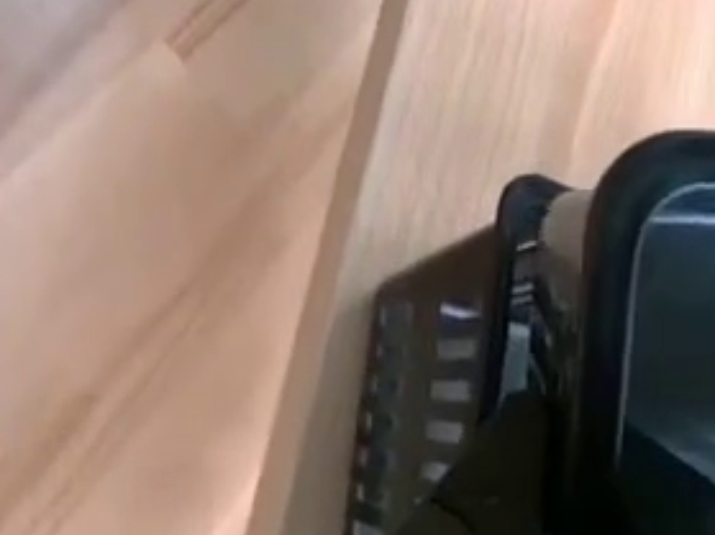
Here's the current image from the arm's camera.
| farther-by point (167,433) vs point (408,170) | 121 mm |
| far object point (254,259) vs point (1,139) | point (254,259) |
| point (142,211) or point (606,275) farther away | point (142,211) |
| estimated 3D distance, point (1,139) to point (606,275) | 241 mm |
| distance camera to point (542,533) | 67 mm |
